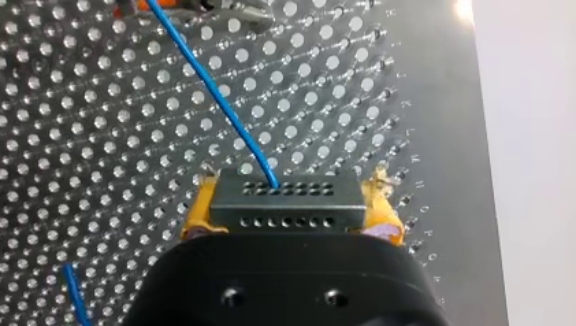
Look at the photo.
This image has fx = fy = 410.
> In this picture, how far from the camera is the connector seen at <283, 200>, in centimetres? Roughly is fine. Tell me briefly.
12 cm, roughly.
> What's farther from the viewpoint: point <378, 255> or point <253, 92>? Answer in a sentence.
That's point <253, 92>.
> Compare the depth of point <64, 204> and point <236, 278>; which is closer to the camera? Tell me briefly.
Should be point <236, 278>.
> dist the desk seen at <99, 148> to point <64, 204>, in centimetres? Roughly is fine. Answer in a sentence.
It's about 6 cm.
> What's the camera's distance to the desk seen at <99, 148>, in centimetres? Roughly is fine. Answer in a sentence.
That's 32 cm.
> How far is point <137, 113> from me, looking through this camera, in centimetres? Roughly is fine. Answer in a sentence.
The camera is 31 cm from point <137, 113>.
